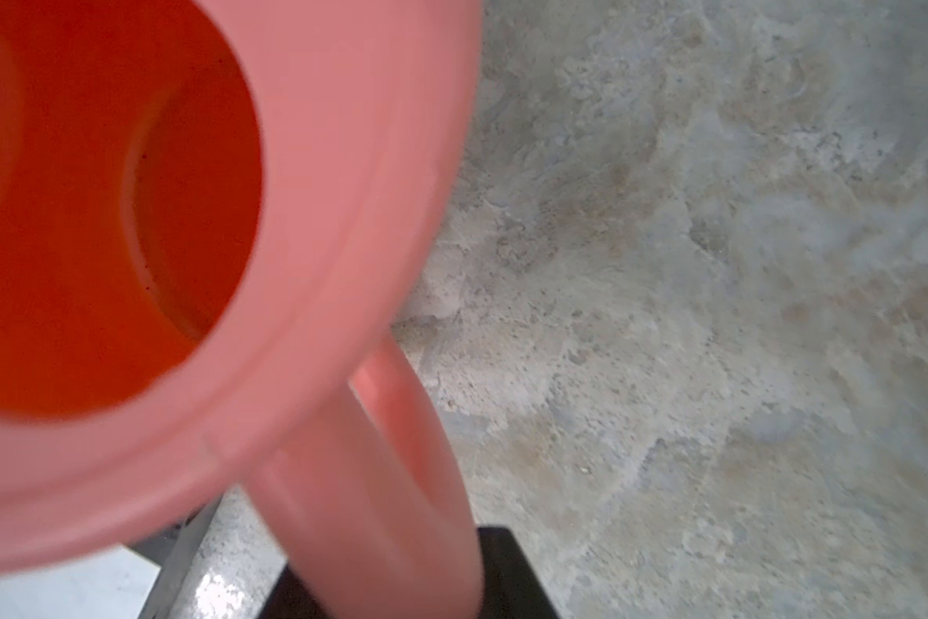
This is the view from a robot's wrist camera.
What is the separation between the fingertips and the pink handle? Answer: Around 4.3 cm to the pink handle.
